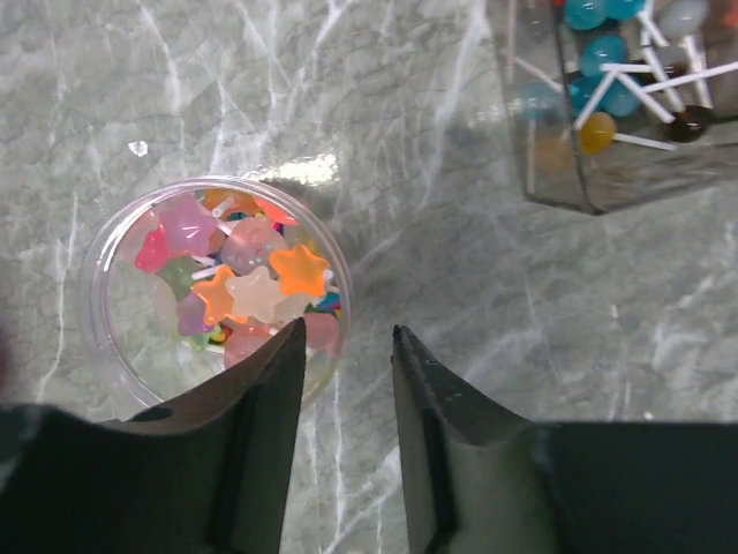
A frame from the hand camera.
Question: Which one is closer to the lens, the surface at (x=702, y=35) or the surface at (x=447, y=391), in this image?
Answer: surface at (x=447, y=391)

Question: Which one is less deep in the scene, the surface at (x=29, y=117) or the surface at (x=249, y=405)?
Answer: surface at (x=249, y=405)

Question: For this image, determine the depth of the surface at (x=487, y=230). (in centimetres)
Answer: 19.1

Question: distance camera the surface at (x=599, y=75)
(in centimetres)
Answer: 16.6

